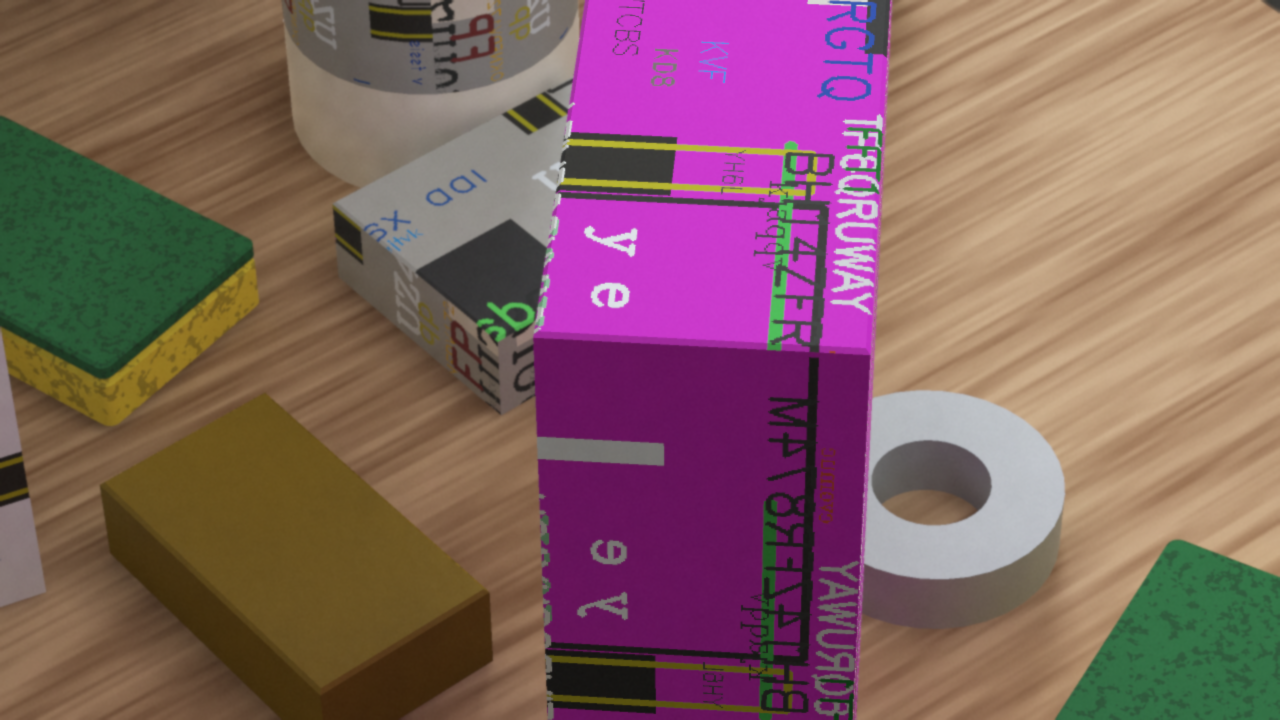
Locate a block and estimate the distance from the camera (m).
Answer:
(297, 570), 0.940 m

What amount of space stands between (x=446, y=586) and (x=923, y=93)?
10.63 inches

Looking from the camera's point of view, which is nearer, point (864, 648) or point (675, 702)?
point (675, 702)

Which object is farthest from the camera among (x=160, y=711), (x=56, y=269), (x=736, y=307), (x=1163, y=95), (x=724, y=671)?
(x=1163, y=95)

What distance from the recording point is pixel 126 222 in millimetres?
1044

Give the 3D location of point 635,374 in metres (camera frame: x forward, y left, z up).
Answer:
(0.607, 0.001, -0.002)

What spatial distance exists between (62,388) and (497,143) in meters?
0.14

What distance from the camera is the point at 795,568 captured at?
25.04 inches

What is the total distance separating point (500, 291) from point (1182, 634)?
21.5 centimetres

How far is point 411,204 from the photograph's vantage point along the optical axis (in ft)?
3.42

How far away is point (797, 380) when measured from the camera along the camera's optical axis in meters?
0.60

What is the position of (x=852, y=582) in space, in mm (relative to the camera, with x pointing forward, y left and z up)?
(637, -37, -39)

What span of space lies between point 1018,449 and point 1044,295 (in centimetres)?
8.6

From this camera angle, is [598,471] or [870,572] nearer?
[598,471]

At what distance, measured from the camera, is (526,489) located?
1000 millimetres

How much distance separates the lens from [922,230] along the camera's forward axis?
1077mm

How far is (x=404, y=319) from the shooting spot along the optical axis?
1.04 meters

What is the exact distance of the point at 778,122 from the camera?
0.64m
